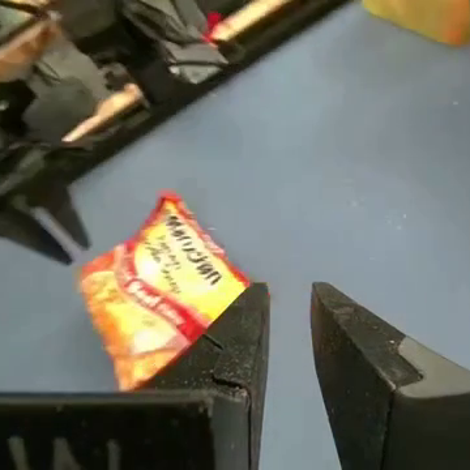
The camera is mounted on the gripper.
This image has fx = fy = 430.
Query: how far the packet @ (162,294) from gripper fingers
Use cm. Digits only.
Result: 20.0
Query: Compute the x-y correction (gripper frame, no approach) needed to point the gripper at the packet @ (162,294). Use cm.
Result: left: 7.6, down: 8.7
